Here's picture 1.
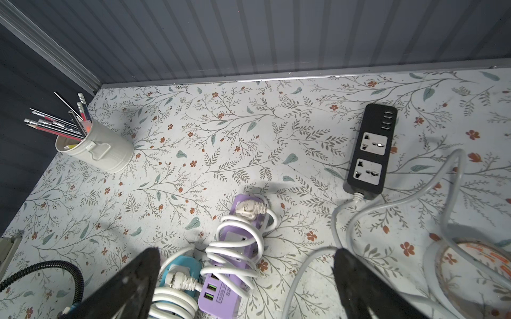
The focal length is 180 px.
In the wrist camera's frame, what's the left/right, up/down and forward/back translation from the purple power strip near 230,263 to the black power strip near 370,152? 8.9 inches right, then 5.3 inches up, then 2.4 inches forward
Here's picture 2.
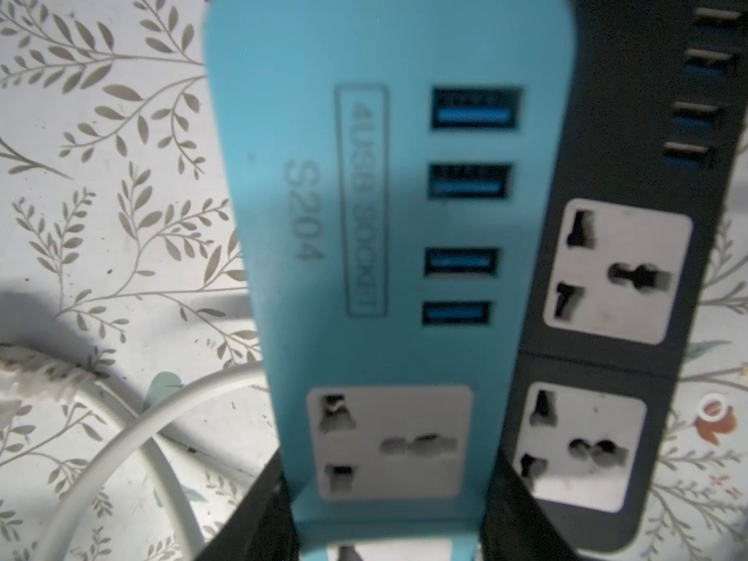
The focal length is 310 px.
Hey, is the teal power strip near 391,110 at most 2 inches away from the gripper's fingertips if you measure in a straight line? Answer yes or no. No
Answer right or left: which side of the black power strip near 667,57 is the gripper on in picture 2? Left
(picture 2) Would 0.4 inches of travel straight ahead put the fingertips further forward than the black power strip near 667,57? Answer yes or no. No
